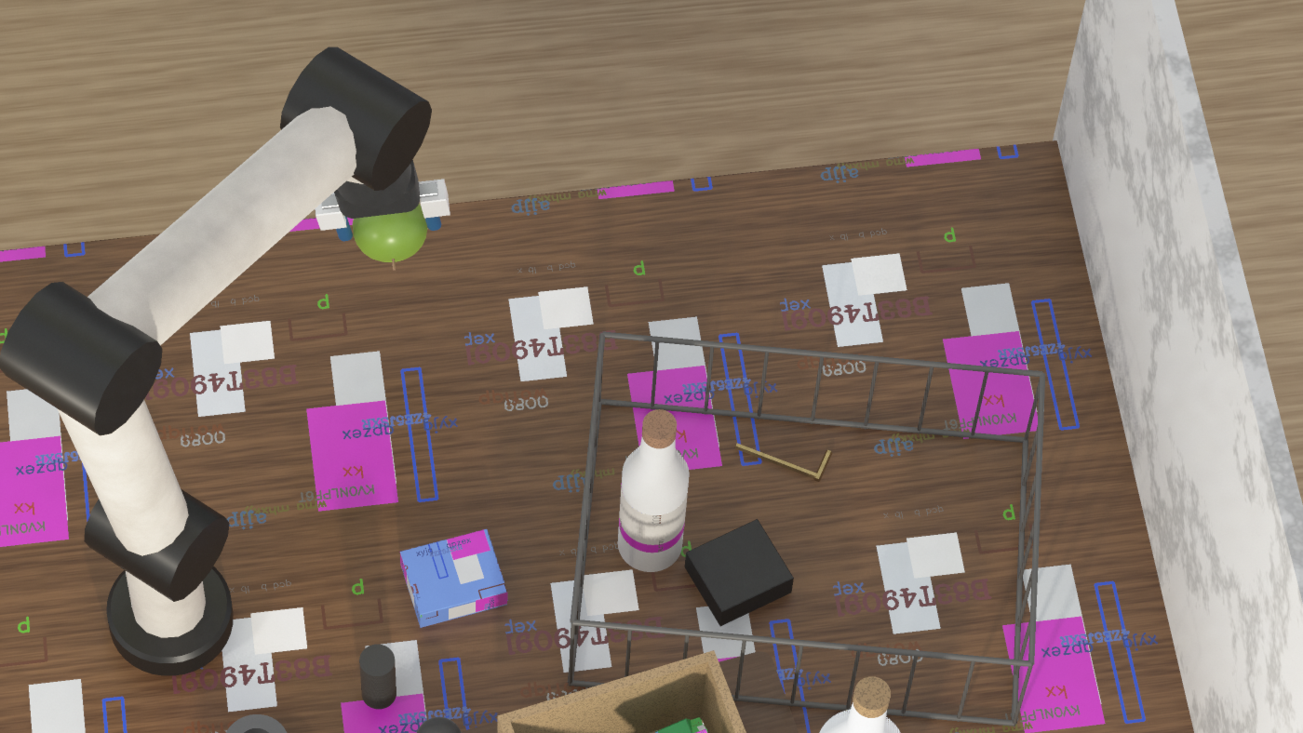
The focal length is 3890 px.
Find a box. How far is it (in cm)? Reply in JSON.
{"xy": [453, 578], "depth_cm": 354.3}
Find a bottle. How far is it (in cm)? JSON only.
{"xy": [653, 497], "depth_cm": 345.9}
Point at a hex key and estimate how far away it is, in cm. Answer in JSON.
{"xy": [789, 465], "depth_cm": 363.7}
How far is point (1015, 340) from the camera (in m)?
3.72
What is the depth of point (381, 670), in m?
3.45
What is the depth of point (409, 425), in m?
3.65
